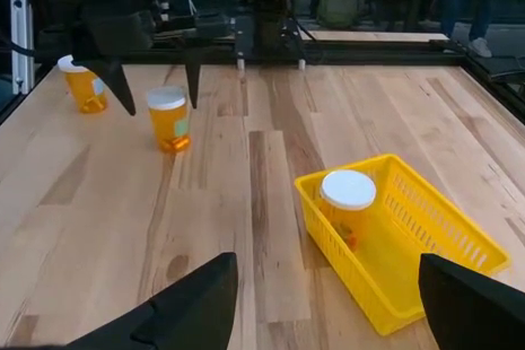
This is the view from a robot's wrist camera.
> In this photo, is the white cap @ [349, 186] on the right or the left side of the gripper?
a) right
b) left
a) right
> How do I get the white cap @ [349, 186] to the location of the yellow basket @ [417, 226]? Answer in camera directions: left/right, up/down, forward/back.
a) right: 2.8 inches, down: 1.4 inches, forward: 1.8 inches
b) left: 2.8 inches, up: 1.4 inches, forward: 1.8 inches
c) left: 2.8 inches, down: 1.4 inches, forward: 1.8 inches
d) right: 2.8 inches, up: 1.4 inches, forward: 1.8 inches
a) right: 2.8 inches, down: 1.4 inches, forward: 1.8 inches
